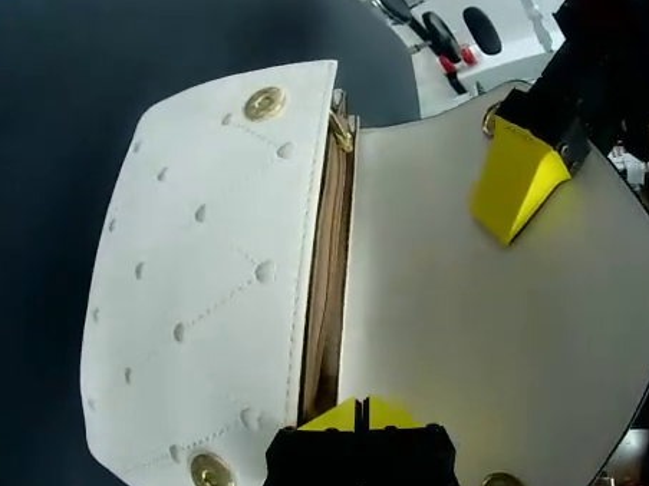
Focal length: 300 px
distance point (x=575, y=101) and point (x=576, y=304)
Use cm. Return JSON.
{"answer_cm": 6.9}
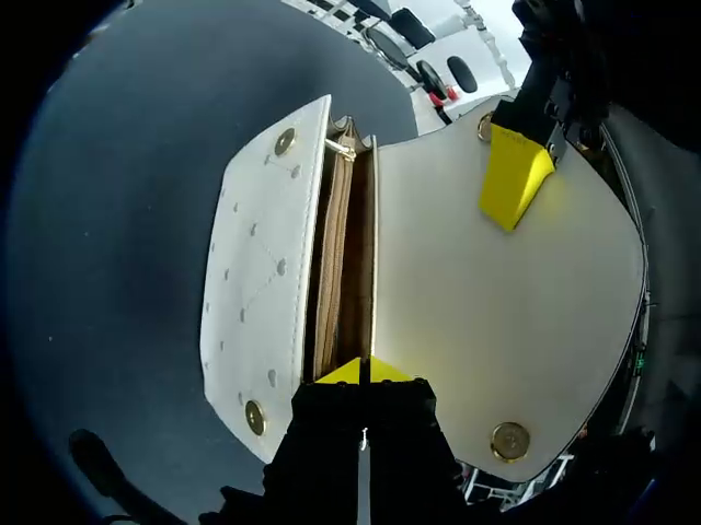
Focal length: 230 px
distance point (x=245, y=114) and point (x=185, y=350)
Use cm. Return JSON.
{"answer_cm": 24.8}
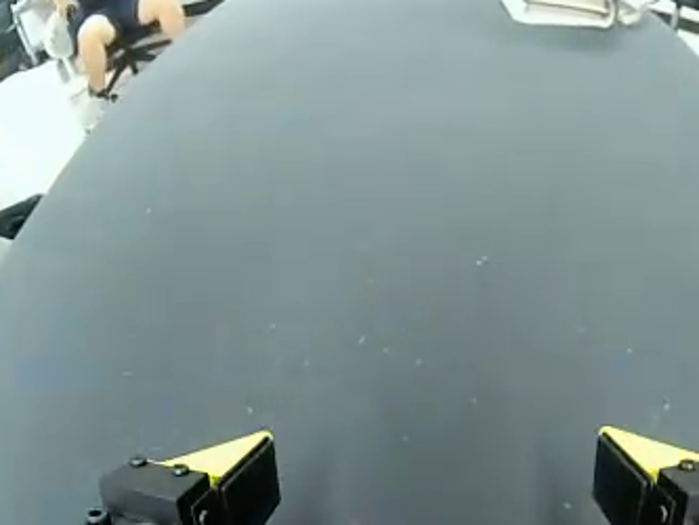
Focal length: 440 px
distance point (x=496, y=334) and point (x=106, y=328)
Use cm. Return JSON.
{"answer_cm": 21.4}
